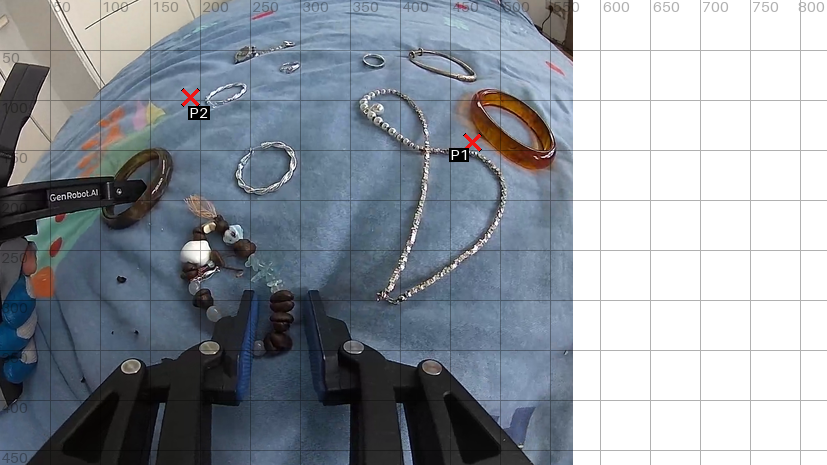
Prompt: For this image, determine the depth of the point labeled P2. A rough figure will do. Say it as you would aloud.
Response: Twenty-two centimetres

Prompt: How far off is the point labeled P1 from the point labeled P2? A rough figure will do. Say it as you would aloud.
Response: Twenty-five centimetres

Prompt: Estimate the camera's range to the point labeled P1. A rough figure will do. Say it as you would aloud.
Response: Twelve centimetres

